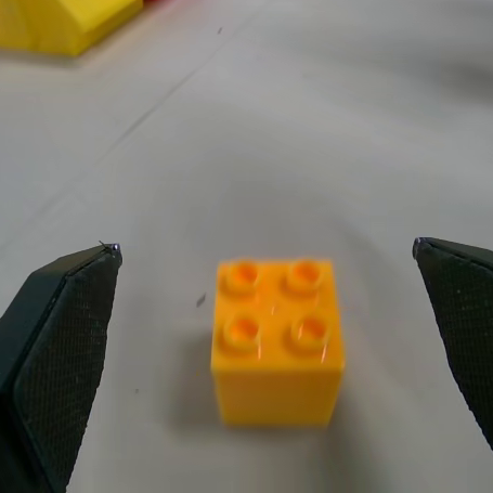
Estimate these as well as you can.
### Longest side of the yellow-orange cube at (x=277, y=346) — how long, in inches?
1.8

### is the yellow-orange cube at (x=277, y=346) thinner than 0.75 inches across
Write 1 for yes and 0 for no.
0

